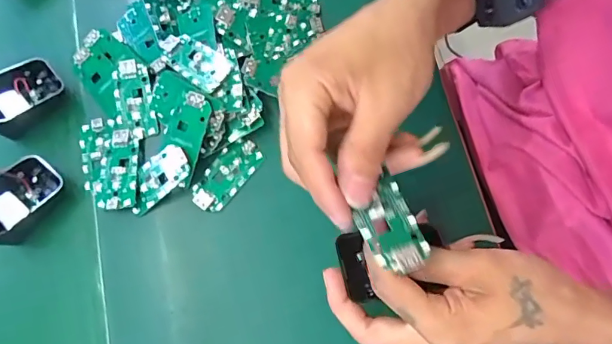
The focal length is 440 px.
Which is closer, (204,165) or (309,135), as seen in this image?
(309,135)

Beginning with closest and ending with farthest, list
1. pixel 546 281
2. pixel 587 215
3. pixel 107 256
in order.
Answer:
pixel 546 281 < pixel 107 256 < pixel 587 215

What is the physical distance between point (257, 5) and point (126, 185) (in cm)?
18.4

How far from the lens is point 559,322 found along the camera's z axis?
0.230m

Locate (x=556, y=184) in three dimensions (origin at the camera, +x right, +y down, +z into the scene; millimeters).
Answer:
(222, 11, 390)

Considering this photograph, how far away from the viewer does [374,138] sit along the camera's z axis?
0.738 ft

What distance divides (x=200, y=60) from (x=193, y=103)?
4.2 cm

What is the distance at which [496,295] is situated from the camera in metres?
0.235

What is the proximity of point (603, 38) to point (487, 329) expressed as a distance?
0.847 feet

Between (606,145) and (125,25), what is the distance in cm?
41.9

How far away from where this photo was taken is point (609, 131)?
0.357 metres

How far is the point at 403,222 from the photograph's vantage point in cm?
22.6

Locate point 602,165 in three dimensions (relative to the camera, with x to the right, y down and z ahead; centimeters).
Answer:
(25.2, -0.5, 37.3)

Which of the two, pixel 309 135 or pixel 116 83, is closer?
pixel 309 135

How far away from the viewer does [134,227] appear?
1.129 feet

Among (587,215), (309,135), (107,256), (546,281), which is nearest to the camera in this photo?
(309,135)

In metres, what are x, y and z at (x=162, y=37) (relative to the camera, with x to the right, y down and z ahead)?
(-0.120, -0.113, 0.367)

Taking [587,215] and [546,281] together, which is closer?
[546,281]

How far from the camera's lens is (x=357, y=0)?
0.393 metres

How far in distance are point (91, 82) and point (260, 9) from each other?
0.154 metres

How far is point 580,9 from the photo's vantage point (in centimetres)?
35.8

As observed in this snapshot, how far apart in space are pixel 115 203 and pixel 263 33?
0.180 metres

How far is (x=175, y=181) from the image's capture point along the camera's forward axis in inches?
13.09
